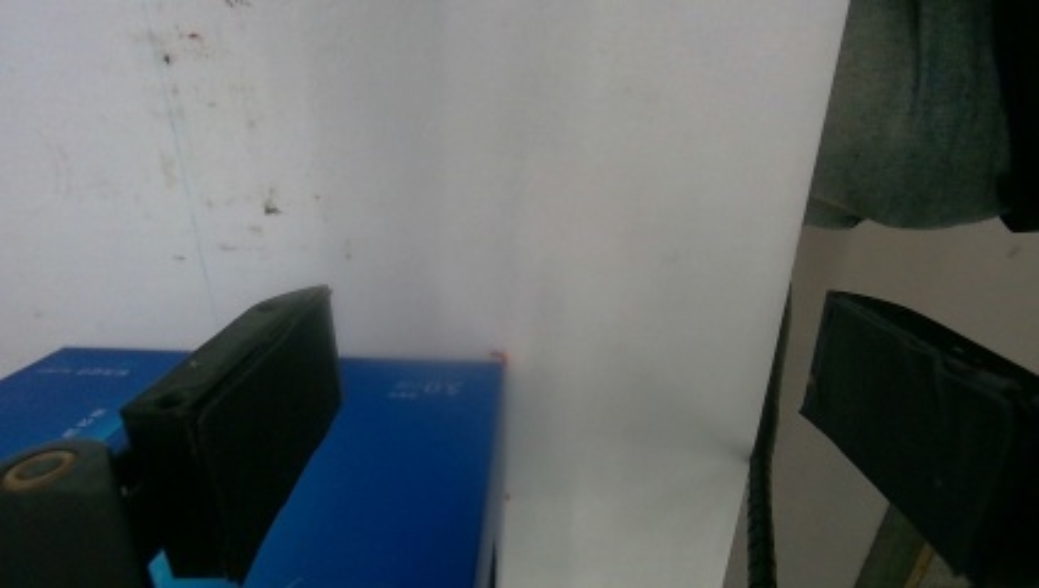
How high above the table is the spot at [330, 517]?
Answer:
approximately 0.115 metres
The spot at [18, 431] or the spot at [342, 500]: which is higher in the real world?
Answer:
the spot at [342, 500]
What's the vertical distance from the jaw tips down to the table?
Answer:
approximately 0.150 metres
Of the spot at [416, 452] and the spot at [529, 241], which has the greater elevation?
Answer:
the spot at [416, 452]
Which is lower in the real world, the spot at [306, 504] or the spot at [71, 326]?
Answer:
the spot at [71, 326]
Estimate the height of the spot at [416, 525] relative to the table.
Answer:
approximately 0.117 metres
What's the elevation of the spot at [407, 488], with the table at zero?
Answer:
approximately 0.100 metres
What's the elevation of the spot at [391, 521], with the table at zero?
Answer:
approximately 0.116 metres
